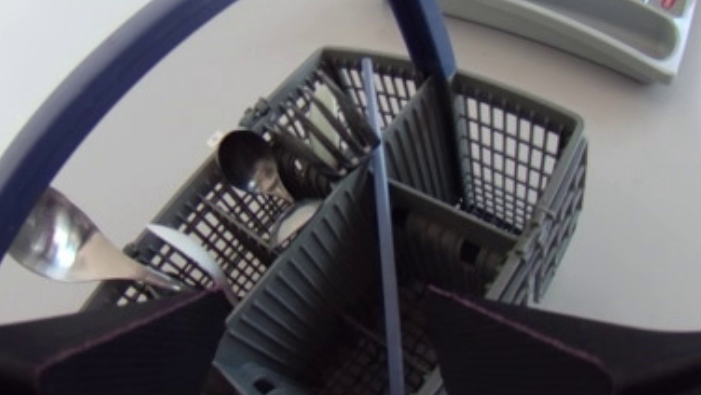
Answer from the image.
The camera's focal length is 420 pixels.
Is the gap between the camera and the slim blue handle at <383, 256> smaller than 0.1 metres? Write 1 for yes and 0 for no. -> 0
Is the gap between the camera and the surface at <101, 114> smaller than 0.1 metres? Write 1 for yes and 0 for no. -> 1
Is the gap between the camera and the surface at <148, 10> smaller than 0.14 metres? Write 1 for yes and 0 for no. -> 1
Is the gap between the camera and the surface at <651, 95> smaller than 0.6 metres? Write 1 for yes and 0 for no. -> 1
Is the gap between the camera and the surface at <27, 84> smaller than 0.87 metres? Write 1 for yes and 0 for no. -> 1
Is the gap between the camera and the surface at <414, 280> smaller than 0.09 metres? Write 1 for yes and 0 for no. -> 0
